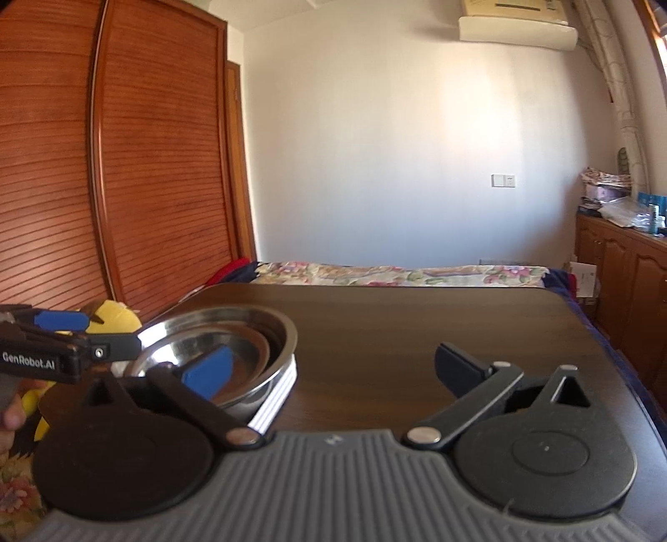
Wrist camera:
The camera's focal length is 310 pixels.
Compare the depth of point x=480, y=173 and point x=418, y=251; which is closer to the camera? point x=480, y=173
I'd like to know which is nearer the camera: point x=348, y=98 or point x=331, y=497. point x=331, y=497
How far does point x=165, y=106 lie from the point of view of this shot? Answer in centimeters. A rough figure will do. 94
